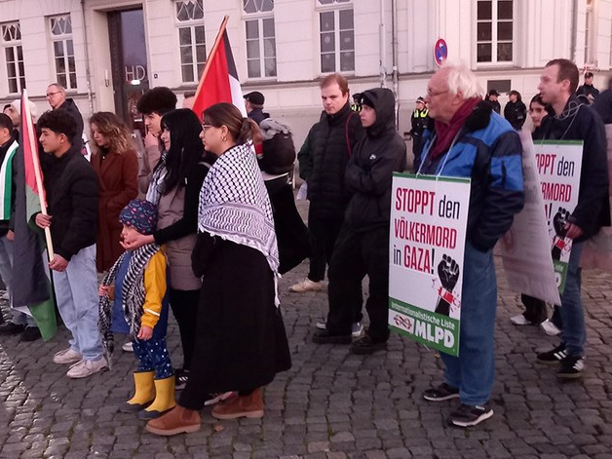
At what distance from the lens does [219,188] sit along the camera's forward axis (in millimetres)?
3715

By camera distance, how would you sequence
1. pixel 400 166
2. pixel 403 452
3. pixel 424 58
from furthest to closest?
pixel 424 58, pixel 400 166, pixel 403 452

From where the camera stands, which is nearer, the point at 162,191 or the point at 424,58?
the point at 162,191

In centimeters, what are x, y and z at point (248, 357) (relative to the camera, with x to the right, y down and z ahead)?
(-32, 70, 384)

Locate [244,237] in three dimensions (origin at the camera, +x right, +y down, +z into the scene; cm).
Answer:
(-33, 4, 374)

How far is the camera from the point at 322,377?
15.5 feet

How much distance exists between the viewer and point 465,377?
13.0 ft

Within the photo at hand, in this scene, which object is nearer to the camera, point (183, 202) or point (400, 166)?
point (183, 202)

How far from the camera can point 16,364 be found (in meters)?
5.21

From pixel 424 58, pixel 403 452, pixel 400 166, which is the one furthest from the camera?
pixel 424 58

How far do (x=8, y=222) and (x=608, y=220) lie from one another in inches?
176

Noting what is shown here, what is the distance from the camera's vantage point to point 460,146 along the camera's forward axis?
366cm

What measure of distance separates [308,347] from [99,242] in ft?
5.95

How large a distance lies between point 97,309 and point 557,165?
331 centimetres

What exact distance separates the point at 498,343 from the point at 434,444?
1704mm

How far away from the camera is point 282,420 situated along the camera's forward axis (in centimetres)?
411

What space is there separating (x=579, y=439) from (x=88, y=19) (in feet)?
59.0

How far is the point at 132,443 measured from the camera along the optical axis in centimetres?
387

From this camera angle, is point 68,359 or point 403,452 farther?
point 68,359

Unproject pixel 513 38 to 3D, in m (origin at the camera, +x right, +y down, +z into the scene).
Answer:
(4.65, -4.29, 15.94)

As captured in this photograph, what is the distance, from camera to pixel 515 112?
14.3 m

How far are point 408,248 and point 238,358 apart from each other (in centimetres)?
112

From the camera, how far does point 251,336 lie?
383cm
